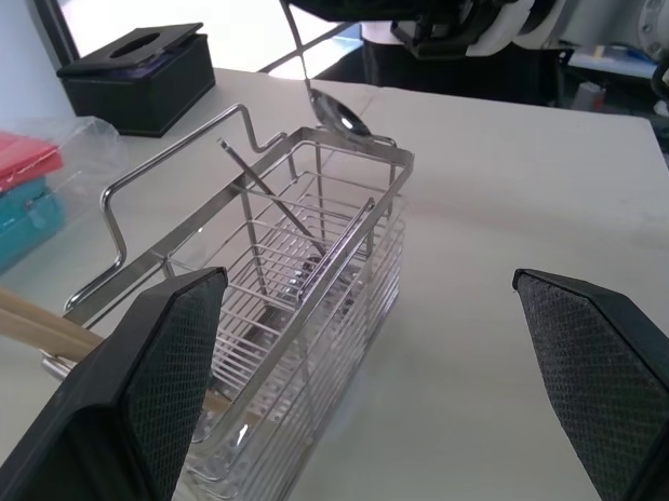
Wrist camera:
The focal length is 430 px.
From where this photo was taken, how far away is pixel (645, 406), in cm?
6.0 cm
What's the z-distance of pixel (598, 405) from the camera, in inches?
2.8 in
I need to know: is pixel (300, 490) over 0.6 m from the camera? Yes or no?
No
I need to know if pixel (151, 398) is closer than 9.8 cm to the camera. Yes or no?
Yes
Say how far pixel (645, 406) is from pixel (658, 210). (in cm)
47.5 cm
